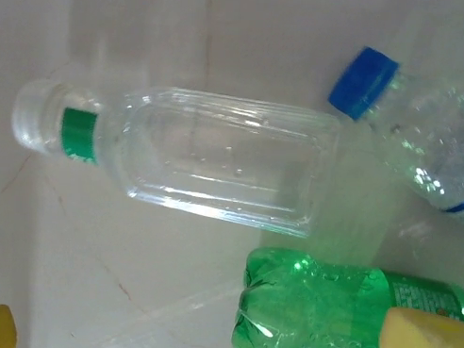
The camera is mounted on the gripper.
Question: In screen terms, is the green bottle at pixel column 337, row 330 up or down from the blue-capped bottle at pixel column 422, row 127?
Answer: Down

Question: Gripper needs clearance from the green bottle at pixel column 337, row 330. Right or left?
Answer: Left

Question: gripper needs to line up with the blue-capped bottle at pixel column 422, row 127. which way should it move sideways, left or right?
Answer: Right

